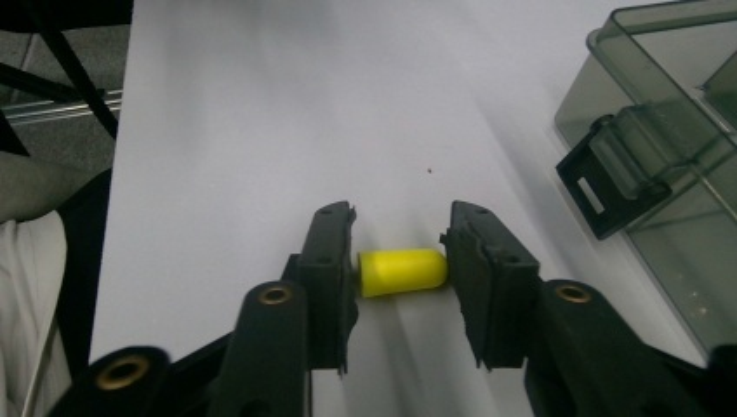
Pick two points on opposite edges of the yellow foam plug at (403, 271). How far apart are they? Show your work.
Physical size ≈ 1.2 cm
Edge pixels: (402, 249), (404, 292)
Apparent size = √((404 − 402)² + (292 − 249)²) = 43 px
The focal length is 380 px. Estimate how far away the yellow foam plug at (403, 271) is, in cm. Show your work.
Distance from the camera = focal length × physical size ÷ apparent size = 380 × 1.2 ÷ 43 = 10.6 cm
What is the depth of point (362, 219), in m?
0.121
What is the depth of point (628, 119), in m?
0.098
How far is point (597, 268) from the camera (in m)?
0.112
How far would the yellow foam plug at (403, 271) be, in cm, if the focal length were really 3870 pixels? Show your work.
Distance from the camera = focal length × physical size ÷ apparent size = 3870 × 1.2 ÷ 43 = 108.0 cm
